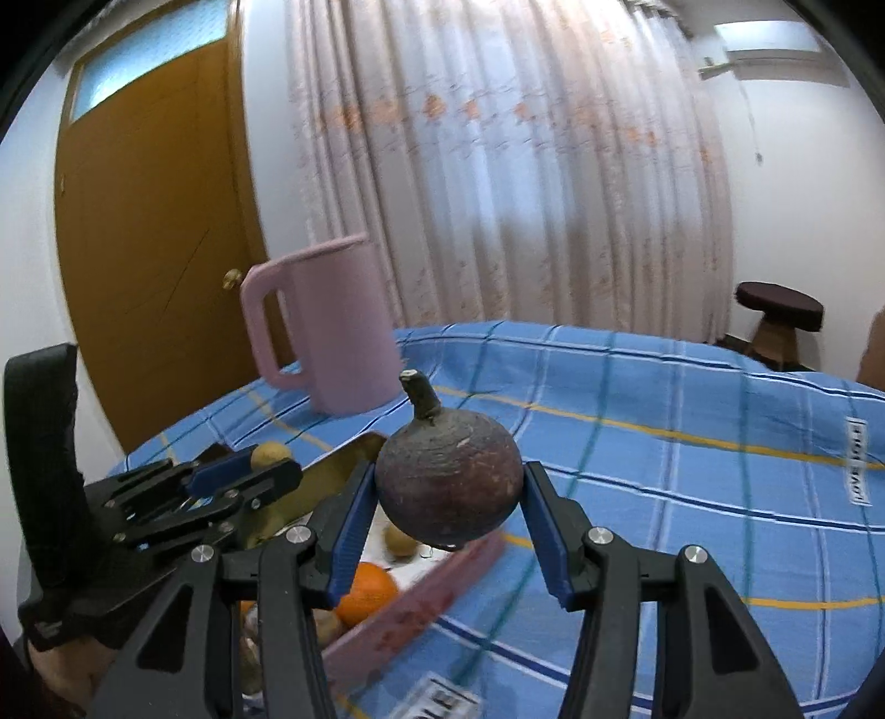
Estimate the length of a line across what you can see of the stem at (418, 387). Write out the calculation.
True size: about 1.7 cm
Endpoints: (411, 369), (431, 418)
Apparent size = sqrt((431 - 411)^2 + (418 - 369)^2) = 53 px
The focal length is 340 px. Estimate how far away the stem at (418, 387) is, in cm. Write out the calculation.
Depth = focal length * true size / apparent size = 340 * 1.7 / 53 = 10.9 cm
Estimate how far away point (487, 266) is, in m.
1.106
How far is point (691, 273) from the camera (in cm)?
147.3
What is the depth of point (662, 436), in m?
0.268
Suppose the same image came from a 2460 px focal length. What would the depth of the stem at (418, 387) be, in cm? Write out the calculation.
Depth = focal length * true size / apparent size = 2460 * 1.7 / 53 = 78.9 cm
